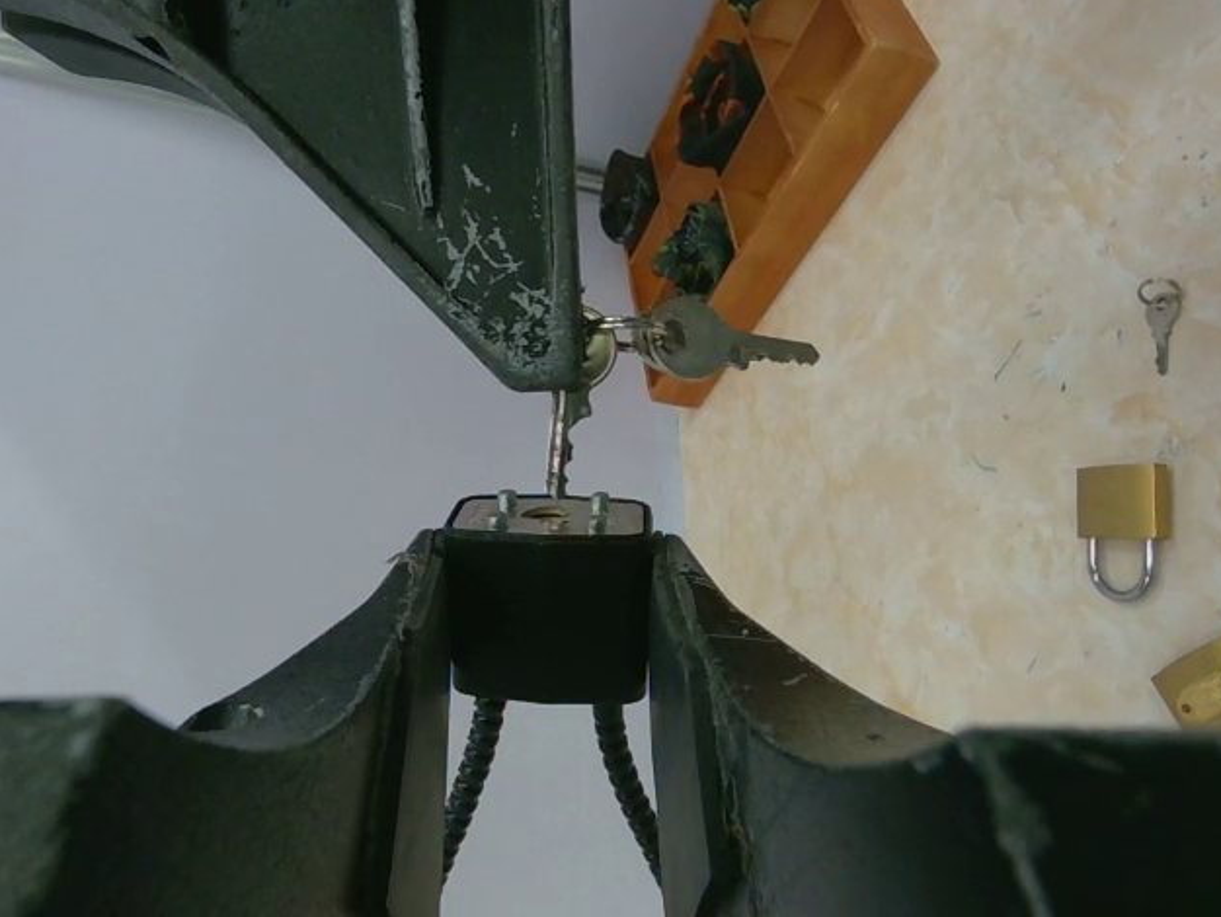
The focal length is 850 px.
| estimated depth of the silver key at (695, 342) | 14.2 cm |
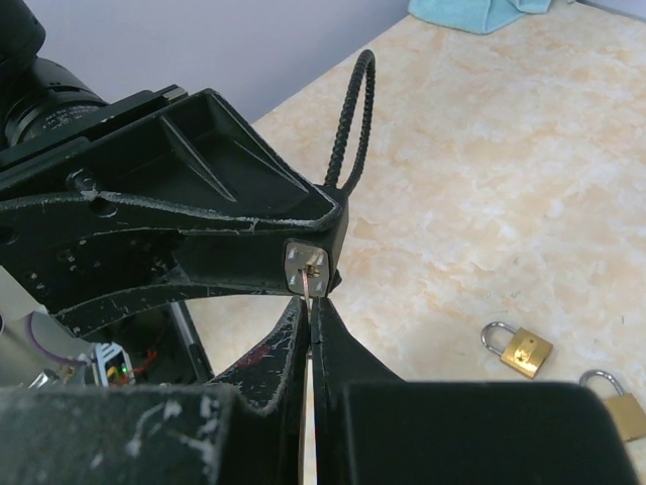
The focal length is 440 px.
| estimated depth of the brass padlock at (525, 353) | 38.8 cm |
